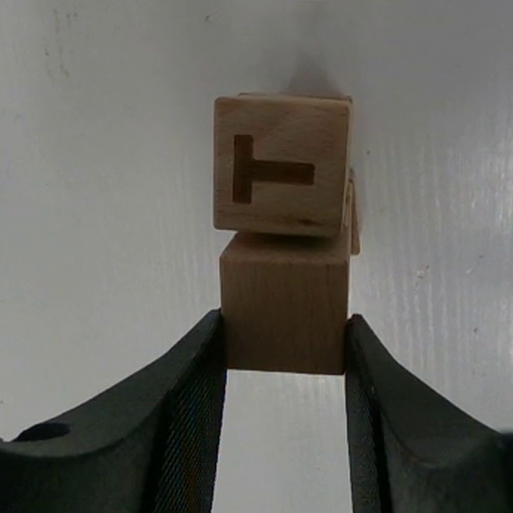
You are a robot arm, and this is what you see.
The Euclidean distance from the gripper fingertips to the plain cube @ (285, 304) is 13 mm.
